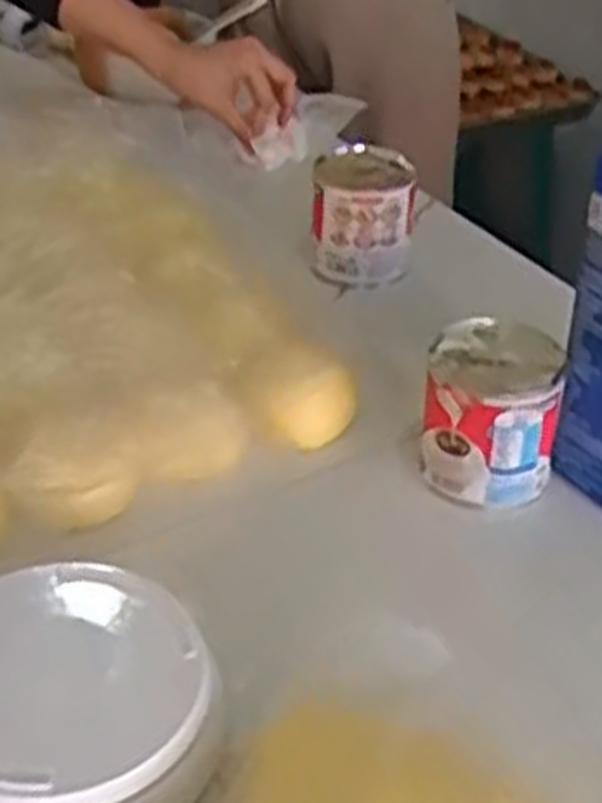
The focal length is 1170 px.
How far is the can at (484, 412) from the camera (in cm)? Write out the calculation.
Edge pixels: (493, 317), (493, 508)
Physical size ≈ 10.4 cm
Size in pixels = 508 - 317 = 191 px
Distance = focal length * physical size / size in pixels = 1170 * 10.4 / 191 = 63.7 cm
